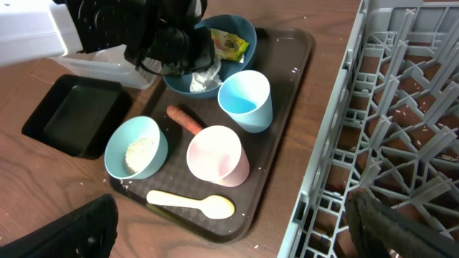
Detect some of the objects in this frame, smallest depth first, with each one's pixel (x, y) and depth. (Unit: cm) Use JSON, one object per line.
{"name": "gray dish rack", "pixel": [388, 131], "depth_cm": 31.1}
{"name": "yellow spoon", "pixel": [214, 206], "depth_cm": 35.1}
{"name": "pink cup", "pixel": [216, 155], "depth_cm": 35.4}
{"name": "blue cup", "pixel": [244, 96], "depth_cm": 37.2}
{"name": "dark brown tray", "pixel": [282, 54], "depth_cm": 44.6}
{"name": "light blue bowl", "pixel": [134, 128], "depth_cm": 44.6}
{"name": "yellow snack wrapper", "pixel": [227, 46], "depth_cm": 45.6}
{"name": "blue bowl", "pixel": [237, 25], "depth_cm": 47.1}
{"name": "black plastic container", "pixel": [78, 116], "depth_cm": 58.7}

